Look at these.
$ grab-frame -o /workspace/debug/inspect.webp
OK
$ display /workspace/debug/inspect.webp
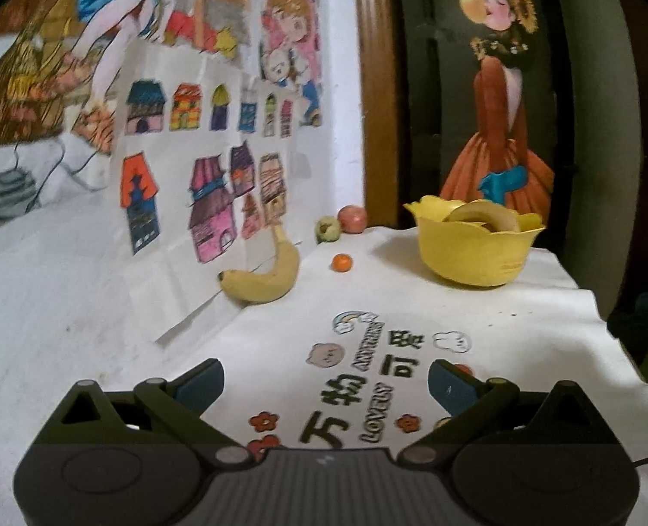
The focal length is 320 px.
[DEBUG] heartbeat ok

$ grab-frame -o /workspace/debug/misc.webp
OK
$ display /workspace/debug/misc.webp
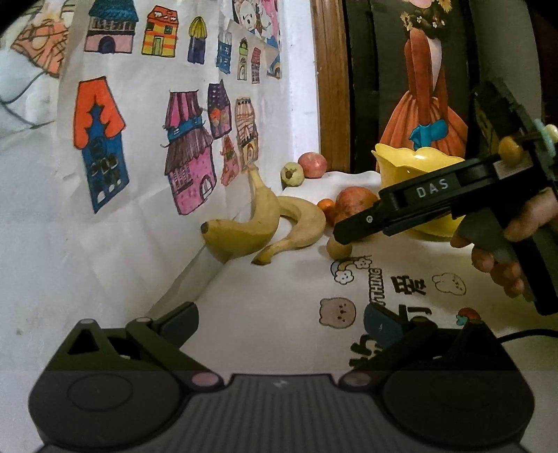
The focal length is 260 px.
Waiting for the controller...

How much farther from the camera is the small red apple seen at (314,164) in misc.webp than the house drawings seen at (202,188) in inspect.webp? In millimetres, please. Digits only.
251

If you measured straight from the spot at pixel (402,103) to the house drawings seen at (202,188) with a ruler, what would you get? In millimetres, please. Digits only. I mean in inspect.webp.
718

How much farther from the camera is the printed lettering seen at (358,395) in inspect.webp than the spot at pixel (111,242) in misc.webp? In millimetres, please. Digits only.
108

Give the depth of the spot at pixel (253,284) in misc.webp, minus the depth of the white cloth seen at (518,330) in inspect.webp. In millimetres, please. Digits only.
-62

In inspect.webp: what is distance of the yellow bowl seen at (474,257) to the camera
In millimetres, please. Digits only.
376

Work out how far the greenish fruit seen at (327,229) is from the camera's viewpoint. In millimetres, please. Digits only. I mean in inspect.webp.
622

